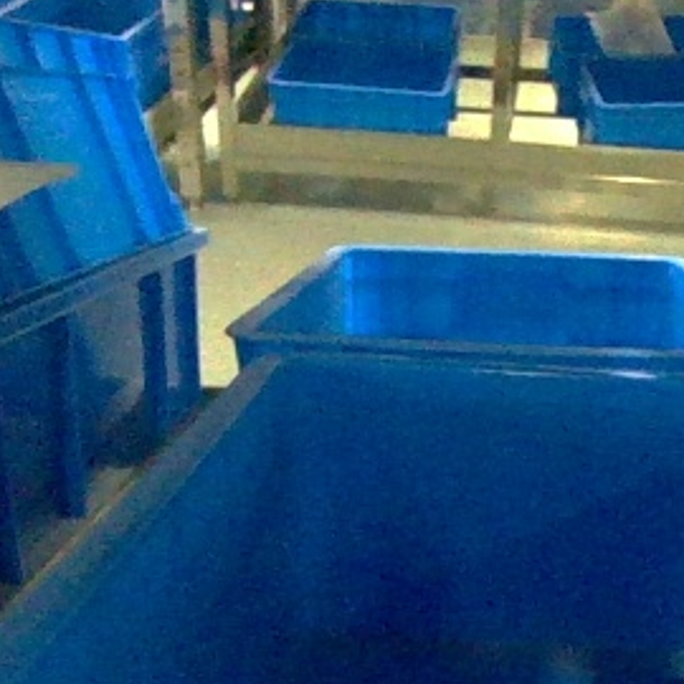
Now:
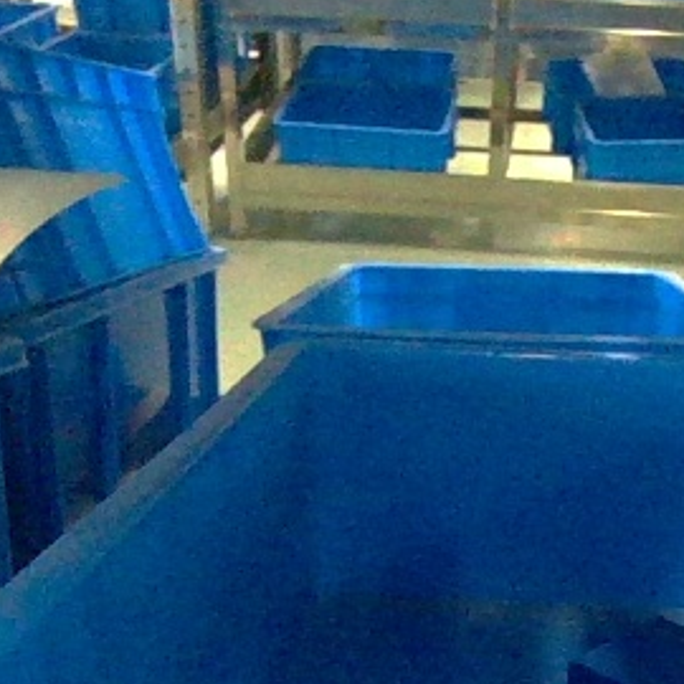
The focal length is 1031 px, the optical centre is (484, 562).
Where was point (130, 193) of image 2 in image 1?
[96, 175]
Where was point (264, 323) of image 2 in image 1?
[238, 329]
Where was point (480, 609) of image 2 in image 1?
[477, 651]
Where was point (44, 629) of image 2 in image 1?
out of view
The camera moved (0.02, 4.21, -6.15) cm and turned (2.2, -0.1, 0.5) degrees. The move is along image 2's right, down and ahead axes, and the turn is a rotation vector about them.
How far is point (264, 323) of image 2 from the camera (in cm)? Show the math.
In image 1: (238, 329)
Lens distortion: small
Without the rotation = (238, 329) rotated by (-2.2, 0.1, -0.5) degrees = (240, 372)
Shift in y = 372 - 323 = 49 px
Pixels from centre = 372 - 562 = -190 px
Depth = (focal length * move down - pixels from centre * move ahead) / shift = (1031 * 4.21 - (-190) * (-6.15)) / 49 = (4340.51 - 1168.5) / 49 = 3172.01 / 49 = 64.7 cm
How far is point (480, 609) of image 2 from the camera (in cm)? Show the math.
In image 1: (477, 651)
Lens distortion: small
Without the rotation = (477, 651) rotated by (-2.2, 0.1, -0.5) degrees = (480, 691)
Shift in y = 691 - 609 = 82 px
Pixels from centre = 691 - 562 = 129 px
Depth = (focal length * move down - pixels from centre * move ahead) / shift = (1031 * 4.21 - 129 * (-6.15)) / 82 = (4340.51 - (-793.35)) / 82 = 5133.86 / 82 = 62.6 cm
